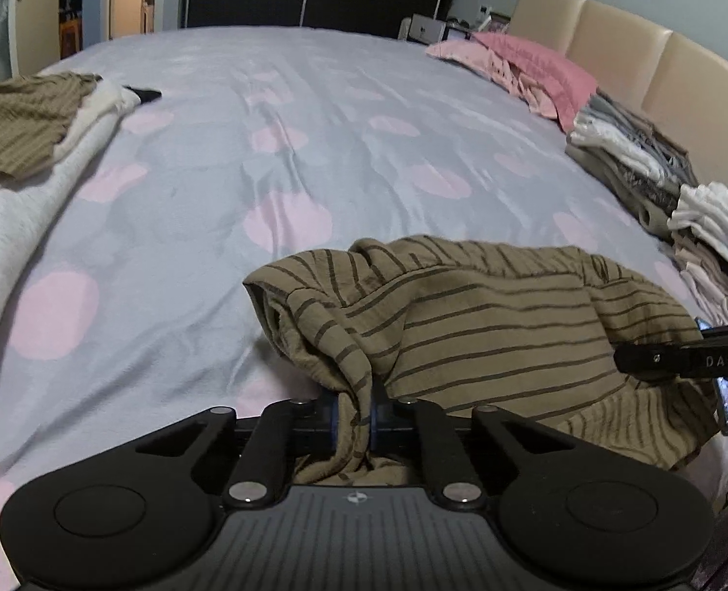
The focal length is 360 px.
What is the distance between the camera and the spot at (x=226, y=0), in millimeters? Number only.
1519
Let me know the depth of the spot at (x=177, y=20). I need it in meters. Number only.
1.473
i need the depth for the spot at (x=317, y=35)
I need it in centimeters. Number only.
102.3
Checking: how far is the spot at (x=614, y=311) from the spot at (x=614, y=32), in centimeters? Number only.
145.0
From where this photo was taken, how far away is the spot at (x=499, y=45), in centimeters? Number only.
98.7
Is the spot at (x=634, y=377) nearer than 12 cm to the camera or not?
no
